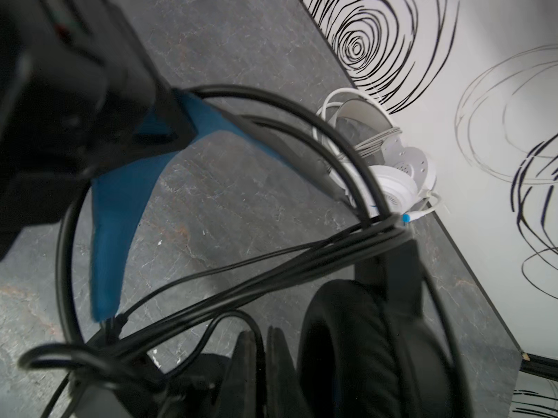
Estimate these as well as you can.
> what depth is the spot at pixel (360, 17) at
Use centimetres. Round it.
47cm
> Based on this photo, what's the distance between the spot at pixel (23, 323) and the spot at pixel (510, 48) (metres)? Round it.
0.68m
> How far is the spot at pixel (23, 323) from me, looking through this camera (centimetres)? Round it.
20cm
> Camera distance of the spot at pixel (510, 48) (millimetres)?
375mm
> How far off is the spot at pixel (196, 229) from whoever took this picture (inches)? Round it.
11in
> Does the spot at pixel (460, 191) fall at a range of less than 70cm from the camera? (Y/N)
Y
